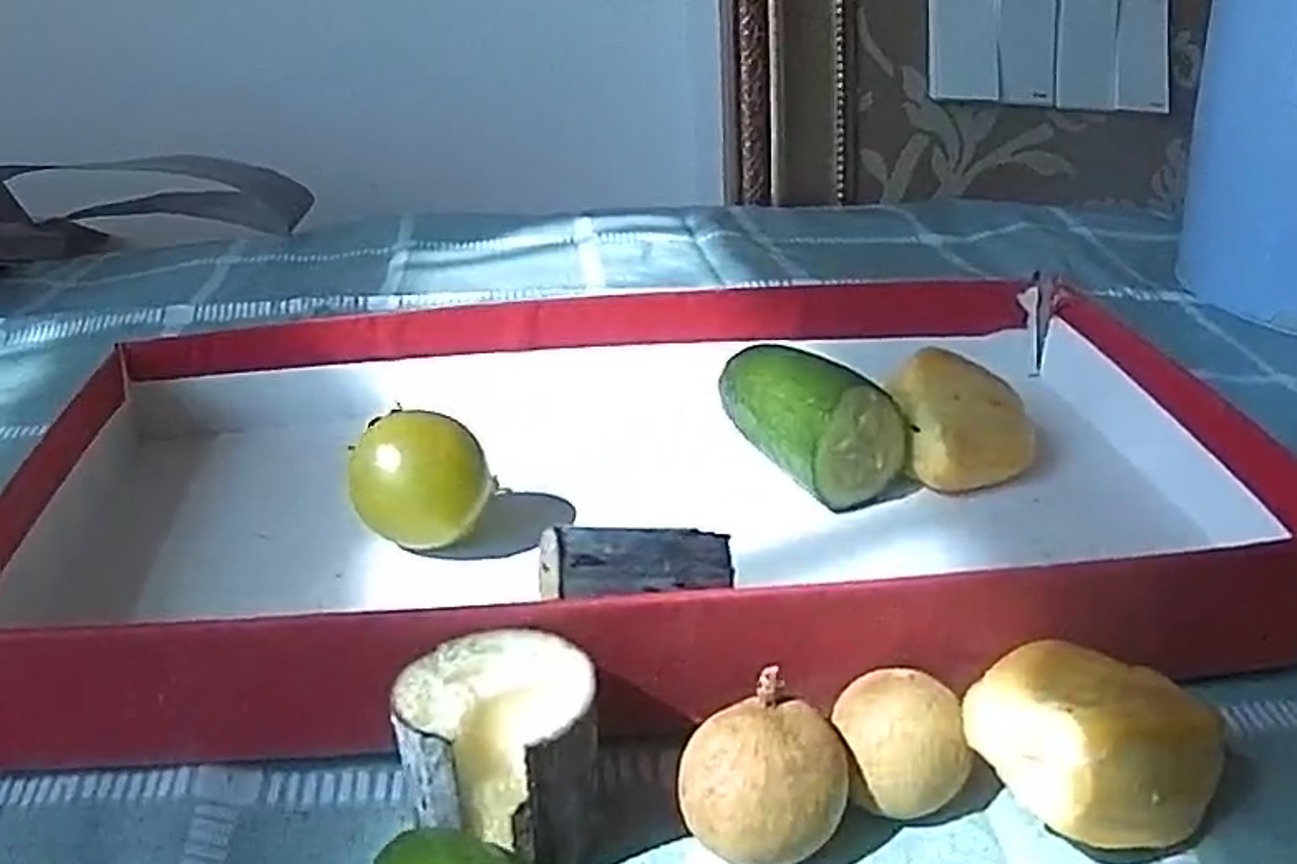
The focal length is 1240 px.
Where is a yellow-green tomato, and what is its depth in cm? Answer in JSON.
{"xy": [413, 475], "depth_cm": 29.4}
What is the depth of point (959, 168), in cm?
72.0
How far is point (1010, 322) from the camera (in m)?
0.394
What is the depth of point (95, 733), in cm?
23.4
